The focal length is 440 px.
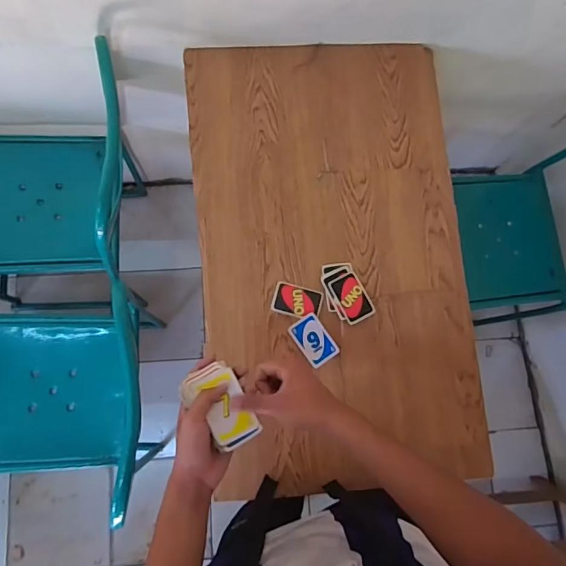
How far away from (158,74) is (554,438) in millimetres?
1454

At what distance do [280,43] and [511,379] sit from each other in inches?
47.31

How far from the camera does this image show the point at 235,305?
2.533 feet

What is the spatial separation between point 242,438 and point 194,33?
0.710 m

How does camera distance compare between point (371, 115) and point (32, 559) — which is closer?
point (371, 115)

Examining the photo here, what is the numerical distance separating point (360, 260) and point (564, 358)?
861mm

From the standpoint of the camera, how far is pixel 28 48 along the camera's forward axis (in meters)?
0.826

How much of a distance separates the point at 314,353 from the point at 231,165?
36.9 centimetres

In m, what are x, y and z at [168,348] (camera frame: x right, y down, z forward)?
(-0.362, 0.207, 1.403)

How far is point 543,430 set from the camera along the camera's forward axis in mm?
1372

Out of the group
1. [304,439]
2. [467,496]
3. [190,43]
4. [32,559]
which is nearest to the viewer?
[467,496]

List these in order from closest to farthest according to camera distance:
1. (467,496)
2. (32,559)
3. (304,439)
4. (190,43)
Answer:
(467,496)
(304,439)
(190,43)
(32,559)

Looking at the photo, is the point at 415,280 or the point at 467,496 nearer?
the point at 467,496

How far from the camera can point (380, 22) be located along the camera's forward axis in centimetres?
78.5

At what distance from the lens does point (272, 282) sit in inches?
30.81

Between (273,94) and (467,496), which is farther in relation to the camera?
(273,94)

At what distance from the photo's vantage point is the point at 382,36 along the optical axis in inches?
32.29

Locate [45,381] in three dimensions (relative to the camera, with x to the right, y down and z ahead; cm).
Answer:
(-52.3, 21.8, 97.9)

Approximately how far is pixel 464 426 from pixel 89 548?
1.147 metres

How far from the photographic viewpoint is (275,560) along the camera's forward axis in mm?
500

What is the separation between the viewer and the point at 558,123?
1.211 m

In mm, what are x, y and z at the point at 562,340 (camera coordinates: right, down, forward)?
(801, 164, 1274)

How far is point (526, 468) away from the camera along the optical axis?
4.519 ft
